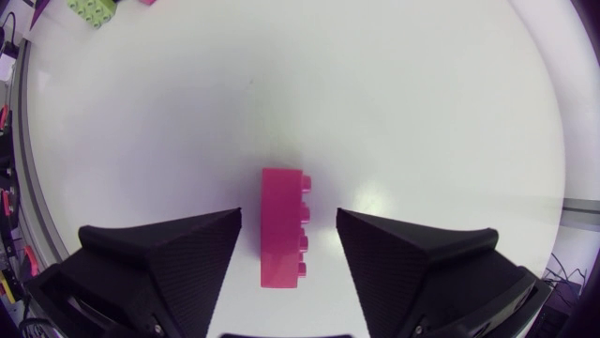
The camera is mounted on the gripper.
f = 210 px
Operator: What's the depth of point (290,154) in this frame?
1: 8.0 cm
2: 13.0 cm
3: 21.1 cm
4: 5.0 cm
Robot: 2
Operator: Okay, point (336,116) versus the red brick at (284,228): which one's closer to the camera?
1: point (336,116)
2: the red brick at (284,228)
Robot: 2
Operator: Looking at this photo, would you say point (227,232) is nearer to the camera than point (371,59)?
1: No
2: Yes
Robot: 2
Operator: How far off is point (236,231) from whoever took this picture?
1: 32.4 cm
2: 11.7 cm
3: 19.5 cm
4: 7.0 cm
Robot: 2
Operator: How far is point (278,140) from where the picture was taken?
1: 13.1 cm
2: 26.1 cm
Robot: 1
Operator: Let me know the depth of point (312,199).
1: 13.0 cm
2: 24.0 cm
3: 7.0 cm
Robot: 1
